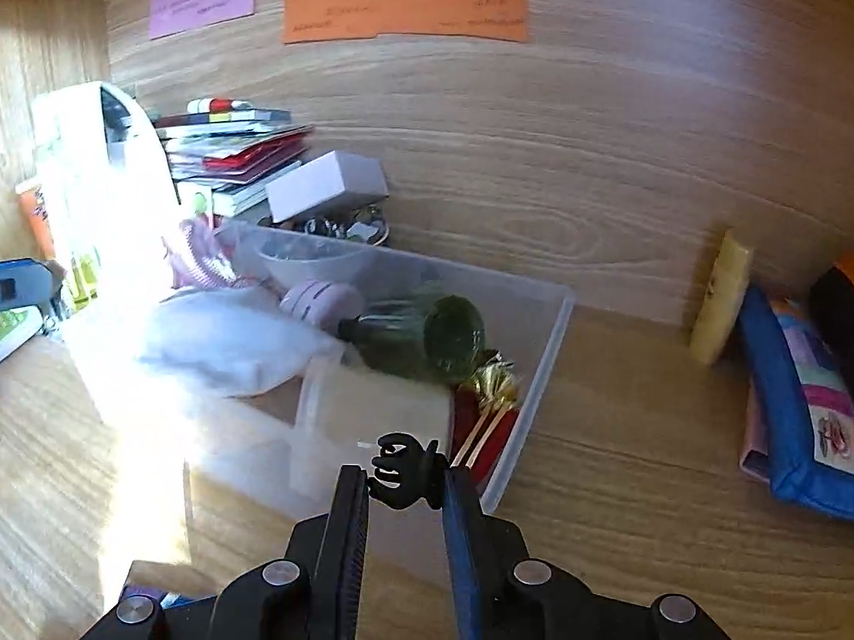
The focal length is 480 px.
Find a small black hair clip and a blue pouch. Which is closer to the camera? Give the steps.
Small black hair clip: at (403, 469), depth ≈ 12.1 cm
Blue pouch: at (808, 400), depth ≈ 19.1 cm
Depths: 12.1 < 19.1
Closer to the camera: small black hair clip
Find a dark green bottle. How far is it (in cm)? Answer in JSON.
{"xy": [423, 334], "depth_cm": 20.5}
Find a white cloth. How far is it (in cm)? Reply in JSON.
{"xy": [229, 346], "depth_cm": 20.7}
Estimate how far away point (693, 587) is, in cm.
18.2
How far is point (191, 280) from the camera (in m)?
0.27
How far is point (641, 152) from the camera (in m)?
0.29
